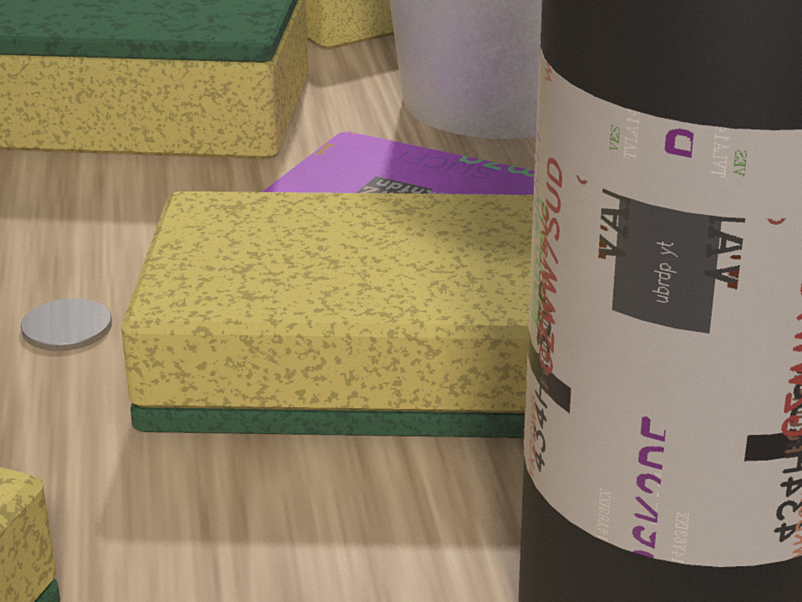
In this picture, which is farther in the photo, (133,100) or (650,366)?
(133,100)

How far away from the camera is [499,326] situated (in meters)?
0.337

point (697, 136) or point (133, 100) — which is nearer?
point (697, 136)

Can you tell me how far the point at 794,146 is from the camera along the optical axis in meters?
0.215

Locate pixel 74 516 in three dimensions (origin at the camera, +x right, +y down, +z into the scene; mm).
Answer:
(-67, 44, 328)

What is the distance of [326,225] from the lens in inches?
14.84

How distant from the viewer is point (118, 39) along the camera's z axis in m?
0.458

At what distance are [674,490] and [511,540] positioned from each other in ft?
0.261

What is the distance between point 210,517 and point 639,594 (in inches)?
4.09

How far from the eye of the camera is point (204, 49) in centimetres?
45.6

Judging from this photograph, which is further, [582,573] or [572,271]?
[582,573]

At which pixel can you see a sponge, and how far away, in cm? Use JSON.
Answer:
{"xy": [332, 315], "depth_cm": 34.1}

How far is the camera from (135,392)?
0.347m

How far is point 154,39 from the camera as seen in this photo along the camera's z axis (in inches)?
18.00

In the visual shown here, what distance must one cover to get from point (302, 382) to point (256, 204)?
61 mm

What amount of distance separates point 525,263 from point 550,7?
0.135 m

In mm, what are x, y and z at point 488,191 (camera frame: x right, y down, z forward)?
(25, -31, 453)

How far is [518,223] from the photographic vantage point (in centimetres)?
37.7
